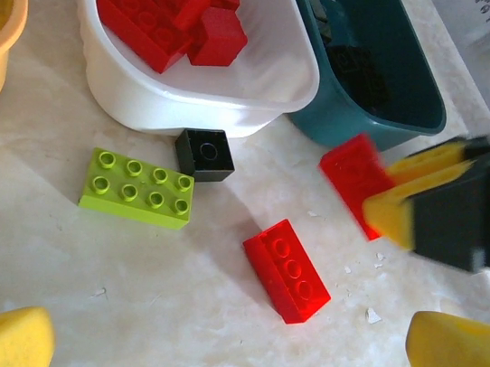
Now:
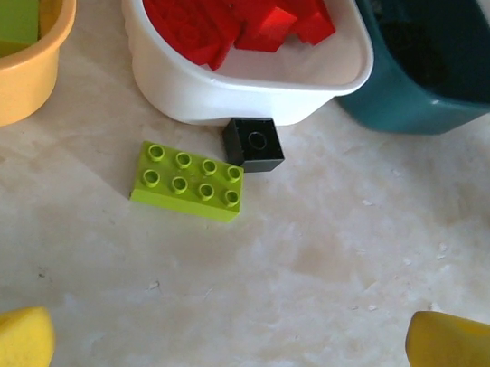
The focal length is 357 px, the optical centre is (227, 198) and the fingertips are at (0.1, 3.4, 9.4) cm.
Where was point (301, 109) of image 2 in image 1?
[252, 124]
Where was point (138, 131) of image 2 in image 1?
[90, 137]
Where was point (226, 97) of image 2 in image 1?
[180, 108]
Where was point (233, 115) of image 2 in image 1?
[186, 126]
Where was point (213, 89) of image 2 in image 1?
[167, 100]
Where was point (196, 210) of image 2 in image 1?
[146, 217]
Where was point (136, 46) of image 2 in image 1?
[91, 54]
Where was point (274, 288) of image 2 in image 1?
[221, 295]
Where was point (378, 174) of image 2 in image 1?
[324, 186]
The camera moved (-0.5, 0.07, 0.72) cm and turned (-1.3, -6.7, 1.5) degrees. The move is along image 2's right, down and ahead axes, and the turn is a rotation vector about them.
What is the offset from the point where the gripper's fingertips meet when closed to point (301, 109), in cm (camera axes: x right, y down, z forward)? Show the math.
Match in image 1: (252, 124)
Lens distortion: small
With the camera's turn undone = (252, 124) rotated by (1.3, 6.7, -1.5) degrees = (293, 113)
Parallax in x = 293 - 301 = -8 px, too small to triangulate
Depth by eye ≈ 23.6 cm
Right of the camera = (x - centre x) × depth / focal length = (301 - 227) × 23.6 / 357 = 4.9 cm
Down from the camera = (y - centre y) × depth / focal length = (109 - 198) × 23.6 / 357 = -5.9 cm
From the fingertips = (right, down, depth) - fingertips = (4.9, -5.9, 23.6) - (0.1, 3.4, 9.4) = (4.8, -9.3, 14.2) cm
If I closed now, would that point be between the fingertips? no
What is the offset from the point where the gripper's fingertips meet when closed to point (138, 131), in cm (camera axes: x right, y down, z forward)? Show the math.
Match in image 1: (90, 137)
Lens distortion: small
With the camera's turn undone = (90, 137) rotated by (1.3, 6.7, -1.5) degrees = (134, 134)
Parallax in x = 134 - 138 = -4 px, too small to triangulate
Depth by eye ≈ 22.7 cm
Right of the camera = (x - centre x) × depth / focal length = (138 - 227) × 22.7 / 357 = -5.7 cm
Down from the camera = (y - centre y) × depth / focal length = (131 - 198) × 22.7 / 357 = -4.3 cm
From the fingertips = (right, down, depth) - fingertips = (-5.7, -4.3, 22.7) - (0.1, 3.4, 9.4) = (-5.8, -7.7, 13.3) cm
If I closed now, would that point be between the fingertips? no
